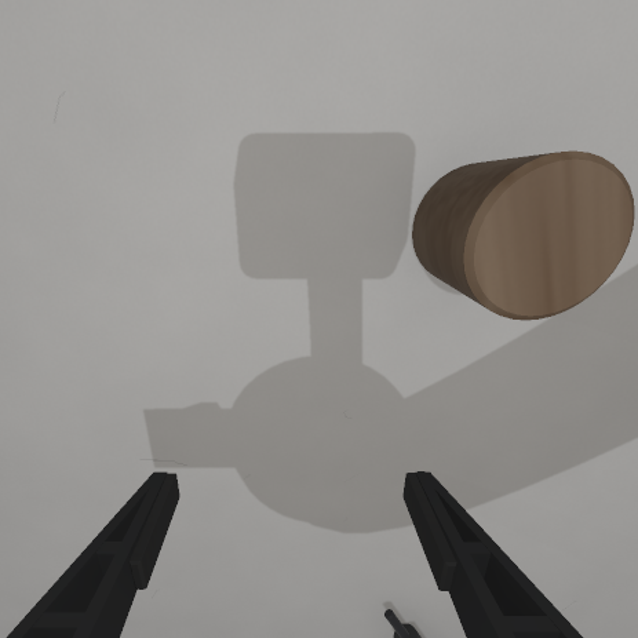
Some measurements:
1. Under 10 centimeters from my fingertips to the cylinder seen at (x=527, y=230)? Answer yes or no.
yes
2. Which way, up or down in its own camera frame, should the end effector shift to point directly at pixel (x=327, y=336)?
up
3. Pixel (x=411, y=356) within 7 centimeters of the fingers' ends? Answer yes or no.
yes
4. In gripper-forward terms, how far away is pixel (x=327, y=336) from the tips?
~4.0 centimeters
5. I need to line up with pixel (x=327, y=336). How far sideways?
1.1 centimeters right
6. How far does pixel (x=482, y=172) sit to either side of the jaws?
3.8 centimeters right
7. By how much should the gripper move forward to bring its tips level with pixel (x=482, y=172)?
~1.6 centimeters
